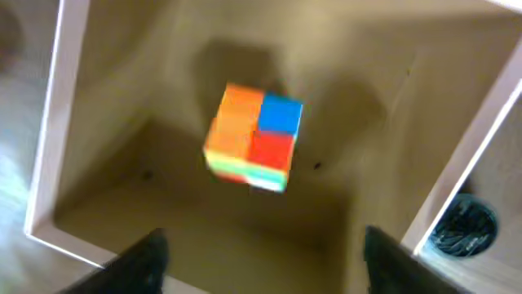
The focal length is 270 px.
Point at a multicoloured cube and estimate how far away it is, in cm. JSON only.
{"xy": [254, 127], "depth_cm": 16.8}
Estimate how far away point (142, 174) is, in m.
0.237
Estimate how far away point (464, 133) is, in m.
0.114
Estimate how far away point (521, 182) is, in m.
0.205
